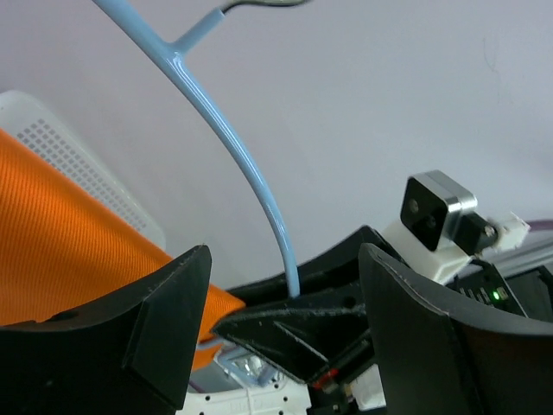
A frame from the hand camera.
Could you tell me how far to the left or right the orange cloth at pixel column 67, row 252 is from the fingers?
Left by 9.2 cm.
